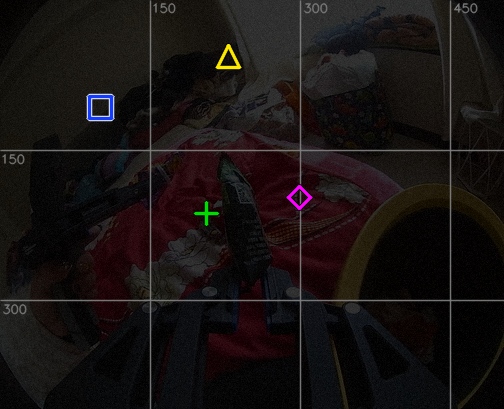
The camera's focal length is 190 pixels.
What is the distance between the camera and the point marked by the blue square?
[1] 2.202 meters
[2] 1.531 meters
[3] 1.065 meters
2
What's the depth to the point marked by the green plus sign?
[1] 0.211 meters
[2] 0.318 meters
2
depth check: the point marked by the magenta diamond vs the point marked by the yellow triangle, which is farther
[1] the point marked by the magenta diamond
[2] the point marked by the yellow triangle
2
